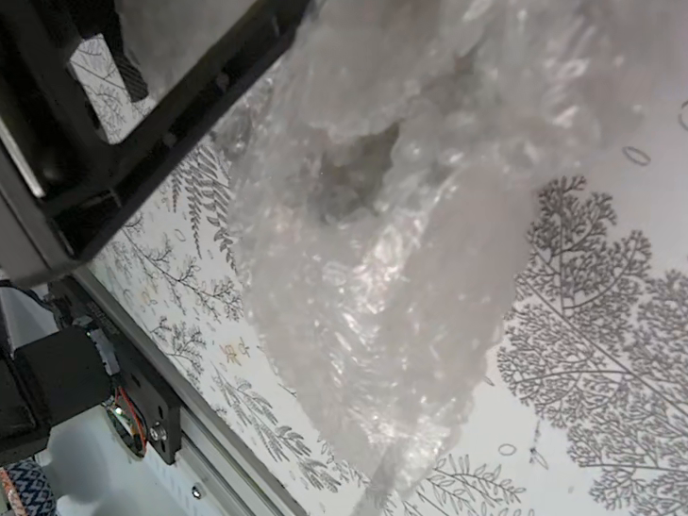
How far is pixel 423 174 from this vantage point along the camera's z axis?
0.373ft

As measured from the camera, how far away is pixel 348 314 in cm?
13.2

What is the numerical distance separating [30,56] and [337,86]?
0.054 m

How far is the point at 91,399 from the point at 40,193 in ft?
1.269

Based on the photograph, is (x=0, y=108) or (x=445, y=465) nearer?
(x=0, y=108)

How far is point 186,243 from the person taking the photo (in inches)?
13.36

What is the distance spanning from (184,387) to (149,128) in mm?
312

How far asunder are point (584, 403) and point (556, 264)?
0.131 ft

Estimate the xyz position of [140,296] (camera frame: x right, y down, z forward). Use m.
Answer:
(-0.137, 0.026, 0.413)

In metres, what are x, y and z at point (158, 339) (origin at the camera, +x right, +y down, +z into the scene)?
(-0.125, 0.052, 0.411)

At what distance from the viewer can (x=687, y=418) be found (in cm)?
16.9

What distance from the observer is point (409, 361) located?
13.8cm

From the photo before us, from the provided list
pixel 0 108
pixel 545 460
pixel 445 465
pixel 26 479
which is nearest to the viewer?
pixel 0 108

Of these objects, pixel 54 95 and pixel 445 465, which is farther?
pixel 445 465

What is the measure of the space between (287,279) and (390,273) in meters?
0.024

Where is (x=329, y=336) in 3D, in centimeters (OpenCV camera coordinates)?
(-0.3, 1.7, 13.7)

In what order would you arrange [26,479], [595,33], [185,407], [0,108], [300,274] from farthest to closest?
[26,479]
[185,407]
[300,274]
[0,108]
[595,33]

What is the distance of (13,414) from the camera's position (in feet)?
1.345

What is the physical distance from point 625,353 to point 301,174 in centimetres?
10.6

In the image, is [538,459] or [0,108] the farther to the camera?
[538,459]

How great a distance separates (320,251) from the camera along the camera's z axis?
5.09 inches

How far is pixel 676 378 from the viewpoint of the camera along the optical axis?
0.552ft

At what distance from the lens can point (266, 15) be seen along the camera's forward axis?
0.124 m
